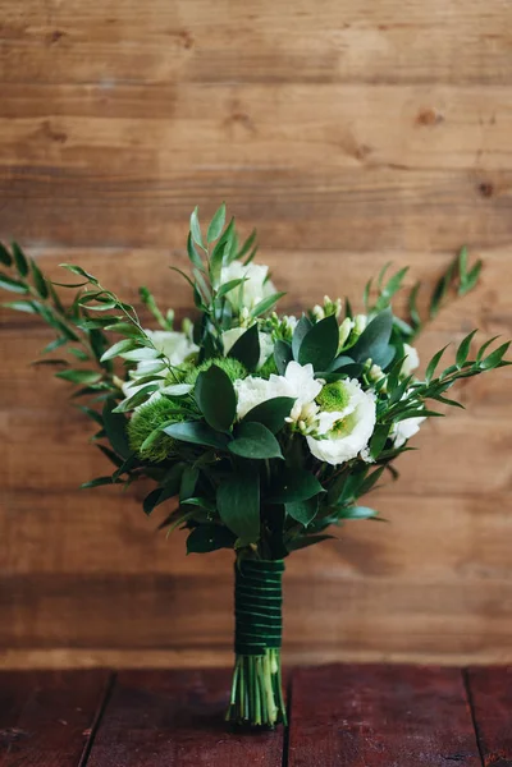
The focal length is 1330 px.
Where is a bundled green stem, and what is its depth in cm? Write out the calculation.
Position in the image: (257, 644)
Opposite edges: (256, 725), (259, 560)
Size in the image = sqrt((259 - 256)^2 + (725 - 560)^2) = 165 px
Actual size: about 15.0 cm
Depth = focal length * actual size / size in the image = 1330 * 15.0 / 165 = 120.9 cm
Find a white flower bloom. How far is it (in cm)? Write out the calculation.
Position in the image: (278, 387)
Opposite edges: (237, 396), (320, 382)
Size in the image = sqrt((320 - 237)^2 + (396 - 382)^2) = 84 px
Actual size: about 7.0 cm
Depth = focal length * actual size / size in the image = 1330 * 7.0 / 84 = 110.8 cm
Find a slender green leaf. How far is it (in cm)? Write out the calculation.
Position in the image: (241, 505)
Opposite edges: (237, 473), (245, 542)
Size in the image = sqrt((245 - 237)^2 + (542 - 473)^2) = 69 px
Actual size: about 5.8 cm
Depth = focal length * actual size / size in the image = 1330 * 5.8 / 69 = 111.8 cm
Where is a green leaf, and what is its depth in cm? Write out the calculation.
Position in the image: (216, 398)
Opposite edges: (210, 367), (223, 430)
Size in the image = sqrt((223 - 210)^2 + (430 - 367)^2) = 64 px
Actual size: about 5.2 cm
Depth = focal length * actual size / size in the image = 1330 * 5.2 / 64 = 108.1 cm
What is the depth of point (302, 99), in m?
1.344
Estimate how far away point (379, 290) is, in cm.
135.4
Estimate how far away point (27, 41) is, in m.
1.343
